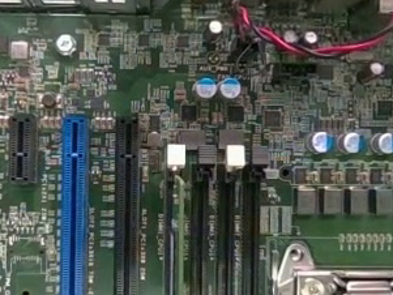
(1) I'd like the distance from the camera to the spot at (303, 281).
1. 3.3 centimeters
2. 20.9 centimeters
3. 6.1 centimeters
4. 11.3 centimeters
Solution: 2
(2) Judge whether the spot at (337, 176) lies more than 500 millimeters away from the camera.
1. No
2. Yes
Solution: 1
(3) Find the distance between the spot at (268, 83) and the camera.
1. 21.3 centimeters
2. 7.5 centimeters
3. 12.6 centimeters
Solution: 1
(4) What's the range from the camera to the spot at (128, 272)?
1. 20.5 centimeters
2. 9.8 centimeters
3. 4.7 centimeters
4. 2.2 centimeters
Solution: 1
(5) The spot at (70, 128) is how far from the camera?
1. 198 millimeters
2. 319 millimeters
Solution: 1
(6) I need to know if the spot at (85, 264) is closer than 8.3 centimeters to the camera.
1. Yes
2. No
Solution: 2
